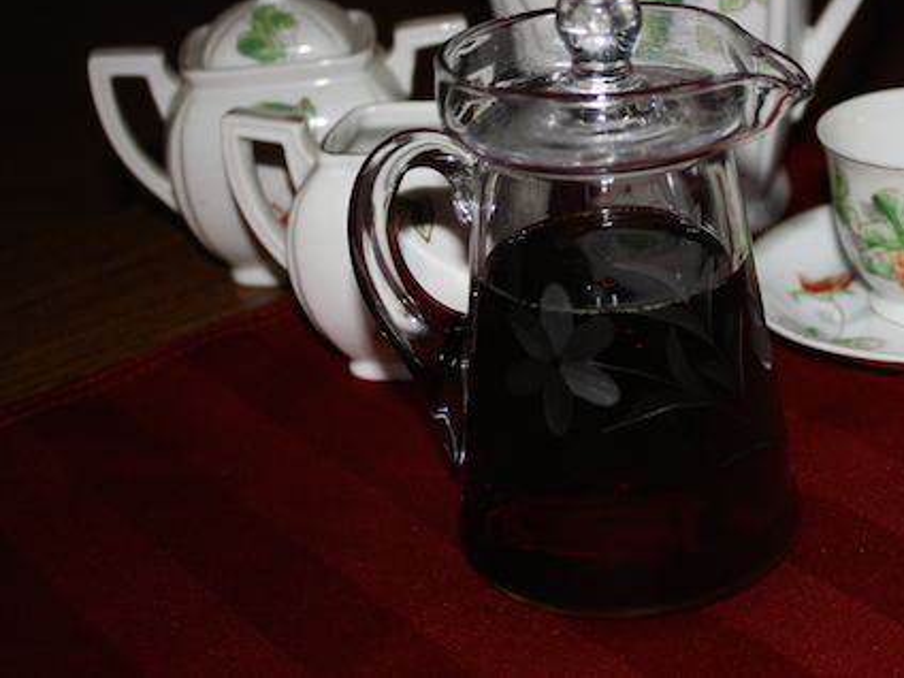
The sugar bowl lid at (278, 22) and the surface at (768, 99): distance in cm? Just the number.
25.2

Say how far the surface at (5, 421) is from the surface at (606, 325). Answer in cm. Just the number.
23.9

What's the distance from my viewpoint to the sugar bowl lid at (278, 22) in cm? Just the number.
76.6

